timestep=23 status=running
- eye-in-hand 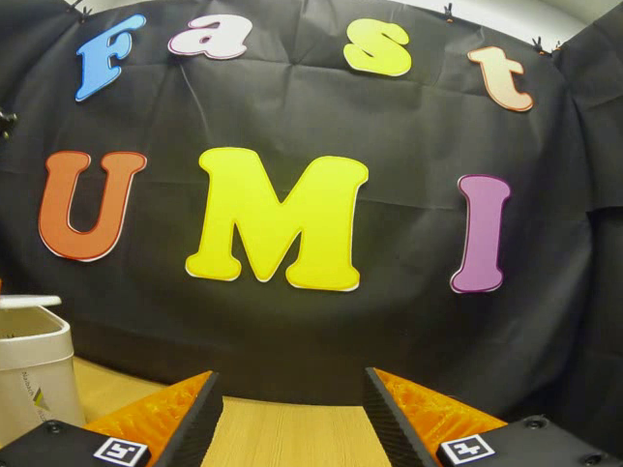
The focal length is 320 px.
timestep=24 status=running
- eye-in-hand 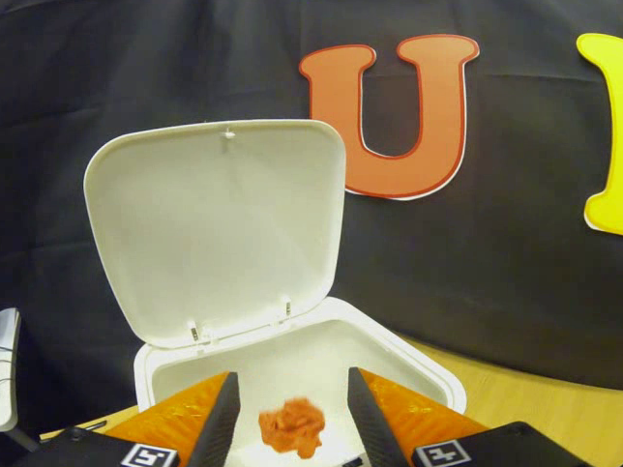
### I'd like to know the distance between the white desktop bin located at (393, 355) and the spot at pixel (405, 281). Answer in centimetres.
approx 33.1 centimeters

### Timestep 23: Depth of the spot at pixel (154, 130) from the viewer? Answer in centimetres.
About 69.6 centimeters from the camera.

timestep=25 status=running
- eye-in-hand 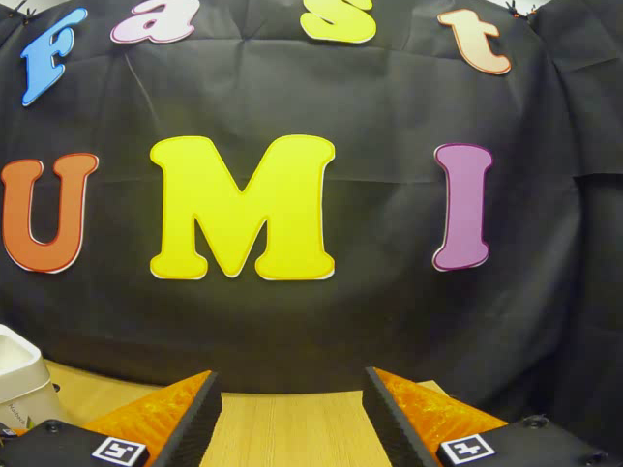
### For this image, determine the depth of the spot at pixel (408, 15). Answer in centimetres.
Roughly 68.3 centimeters.

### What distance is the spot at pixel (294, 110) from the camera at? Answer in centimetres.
Its depth is about 64.2 centimeters.

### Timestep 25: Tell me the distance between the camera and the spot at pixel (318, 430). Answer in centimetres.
That's 56.6 centimeters.

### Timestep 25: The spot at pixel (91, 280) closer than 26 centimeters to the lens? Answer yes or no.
No.

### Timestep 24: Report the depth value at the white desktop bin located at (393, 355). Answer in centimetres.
Estimated at 26.8 centimeters.

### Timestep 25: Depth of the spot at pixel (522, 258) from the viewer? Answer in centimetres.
About 73.3 centimeters from the camera.

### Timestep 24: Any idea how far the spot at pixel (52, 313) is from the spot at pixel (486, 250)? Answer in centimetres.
The distance is about 100.9 centimeters.

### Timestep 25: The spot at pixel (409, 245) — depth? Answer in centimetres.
Roughly 68.9 centimeters.

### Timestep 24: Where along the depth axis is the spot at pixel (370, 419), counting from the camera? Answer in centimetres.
The camera is 10.4 centimeters from the spot at pixel (370, 419).

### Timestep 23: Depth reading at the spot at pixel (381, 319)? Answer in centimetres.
Close to 69.7 centimeters.

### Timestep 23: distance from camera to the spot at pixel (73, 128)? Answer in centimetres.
The camera is 66.3 centimeters from the spot at pixel (73, 128).

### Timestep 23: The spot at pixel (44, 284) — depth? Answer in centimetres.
I'd estimate 61.6 centimeters.

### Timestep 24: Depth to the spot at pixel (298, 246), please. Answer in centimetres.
Depth: 28.8 centimeters.

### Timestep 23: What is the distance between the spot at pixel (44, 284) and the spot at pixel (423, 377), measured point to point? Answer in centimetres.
109.6 centimeters

